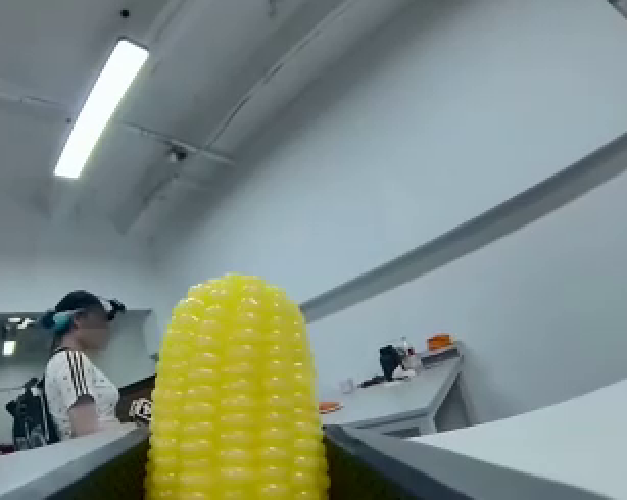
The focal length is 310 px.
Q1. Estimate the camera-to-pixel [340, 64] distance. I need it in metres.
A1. around 2.37 m

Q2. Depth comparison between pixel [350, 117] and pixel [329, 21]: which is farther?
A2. pixel [350, 117]

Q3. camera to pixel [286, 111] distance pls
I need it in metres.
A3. around 2.63 m

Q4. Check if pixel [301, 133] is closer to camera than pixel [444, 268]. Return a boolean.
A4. false

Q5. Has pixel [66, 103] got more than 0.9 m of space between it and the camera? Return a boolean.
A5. true

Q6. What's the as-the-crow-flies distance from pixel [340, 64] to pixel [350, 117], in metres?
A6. around 0.51 m

